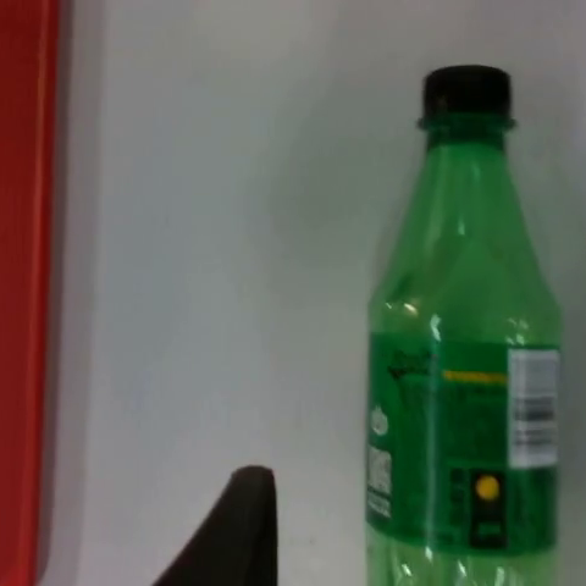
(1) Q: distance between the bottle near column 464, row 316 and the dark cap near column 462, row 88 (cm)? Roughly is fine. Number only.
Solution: 8
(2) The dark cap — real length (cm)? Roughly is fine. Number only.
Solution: 3
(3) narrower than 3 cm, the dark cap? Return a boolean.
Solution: true
